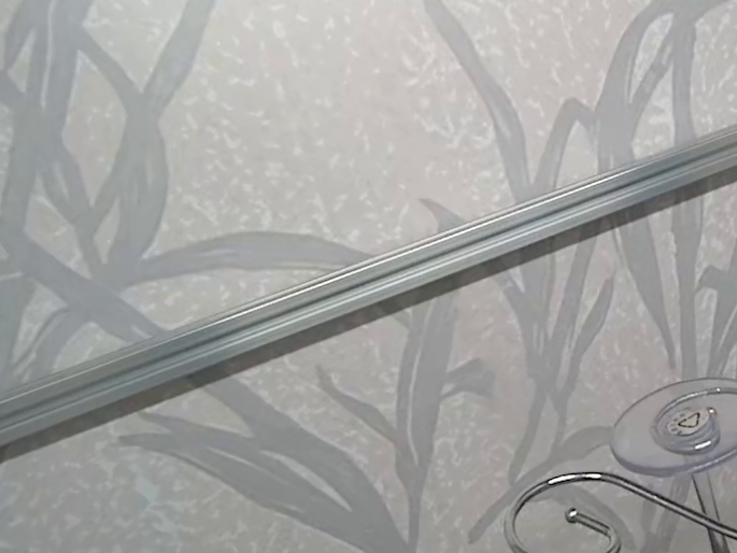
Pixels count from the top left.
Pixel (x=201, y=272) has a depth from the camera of 63.1cm.
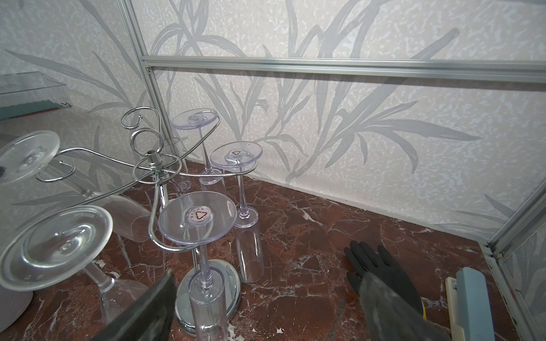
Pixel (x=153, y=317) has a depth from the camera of 7.5cm.
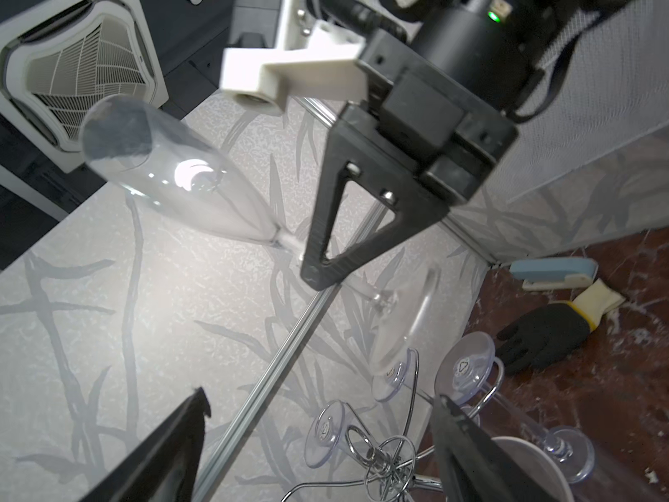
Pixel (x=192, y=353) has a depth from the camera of 60.7cm.
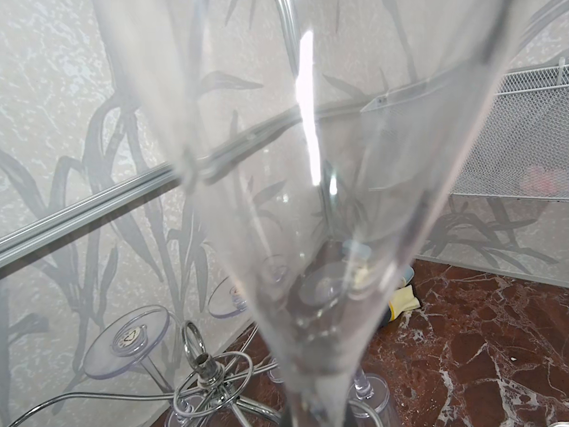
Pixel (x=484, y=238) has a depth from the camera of 70.4cm.
